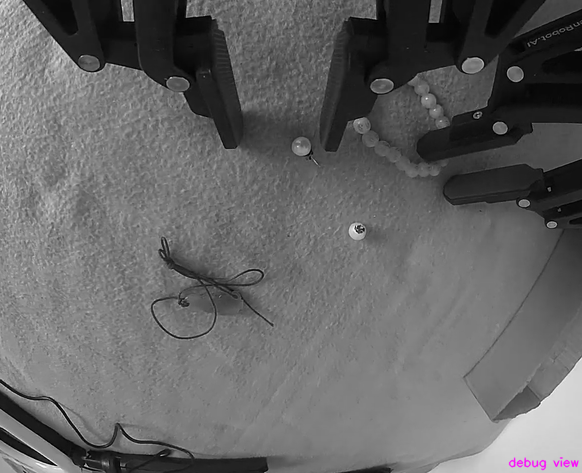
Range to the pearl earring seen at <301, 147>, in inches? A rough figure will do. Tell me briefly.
Roughly 5 in.
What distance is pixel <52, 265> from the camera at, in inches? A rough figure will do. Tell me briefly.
The depth is 5 in.
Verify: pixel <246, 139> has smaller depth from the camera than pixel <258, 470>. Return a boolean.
True
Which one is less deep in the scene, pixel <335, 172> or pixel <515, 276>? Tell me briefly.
Pixel <335, 172>, I think.
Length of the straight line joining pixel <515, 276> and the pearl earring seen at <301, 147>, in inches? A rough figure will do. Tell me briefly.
Best guess: 9 in.
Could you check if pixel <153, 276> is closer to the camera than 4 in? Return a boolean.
False
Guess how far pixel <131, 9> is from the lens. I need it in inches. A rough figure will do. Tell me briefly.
Roughly 4 in.
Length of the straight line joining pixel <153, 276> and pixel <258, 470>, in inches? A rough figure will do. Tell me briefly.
Approximately 10 in.
